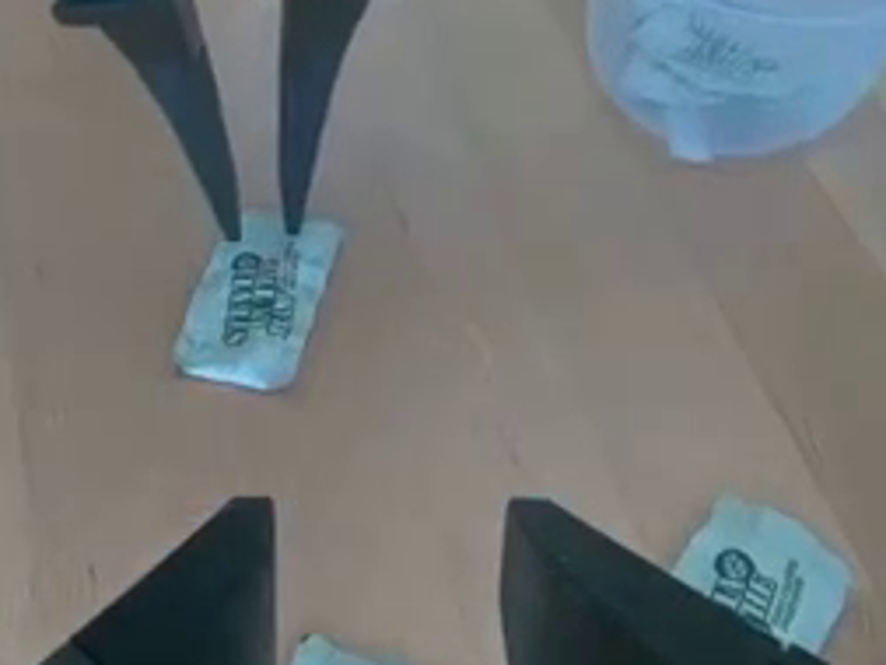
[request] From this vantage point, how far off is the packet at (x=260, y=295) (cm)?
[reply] 31.1 cm
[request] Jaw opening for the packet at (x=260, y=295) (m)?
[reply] 0.034 m
